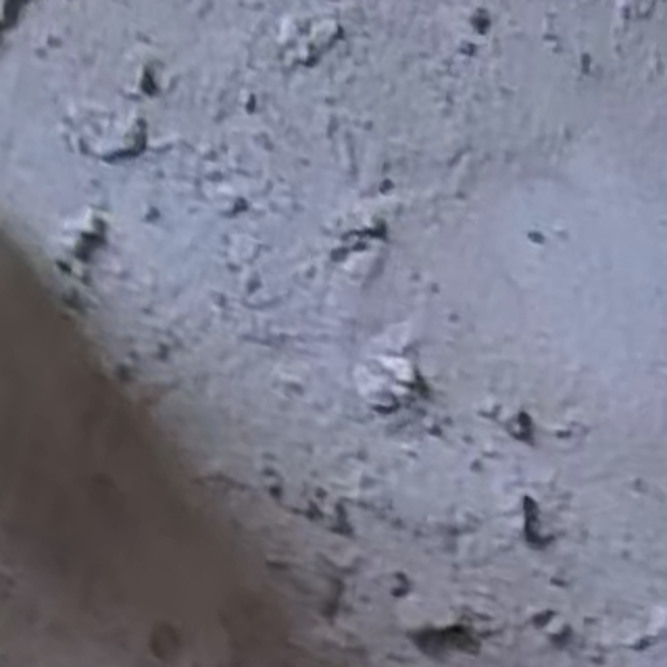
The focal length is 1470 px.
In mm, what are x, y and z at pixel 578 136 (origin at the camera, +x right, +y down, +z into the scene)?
(95, -76, 566)

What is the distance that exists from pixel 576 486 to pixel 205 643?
0.146 metres

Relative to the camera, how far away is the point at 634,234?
1.837 feet

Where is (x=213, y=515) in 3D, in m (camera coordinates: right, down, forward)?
(-0.044, 0.066, 0.549)

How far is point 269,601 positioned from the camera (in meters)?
0.544

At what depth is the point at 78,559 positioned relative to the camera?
546mm

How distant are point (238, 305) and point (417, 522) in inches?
4.11

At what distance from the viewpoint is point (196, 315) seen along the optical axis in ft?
1.840

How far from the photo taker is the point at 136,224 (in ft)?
1.853

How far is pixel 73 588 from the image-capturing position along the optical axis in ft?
1.785

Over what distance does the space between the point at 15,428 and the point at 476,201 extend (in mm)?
193

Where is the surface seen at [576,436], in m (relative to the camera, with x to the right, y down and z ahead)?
(0.090, 0.038, 0.553)

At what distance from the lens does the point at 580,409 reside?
55.4 centimetres

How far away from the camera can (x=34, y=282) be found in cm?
56.1

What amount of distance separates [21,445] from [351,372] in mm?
124

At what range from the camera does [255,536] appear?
0.548 meters
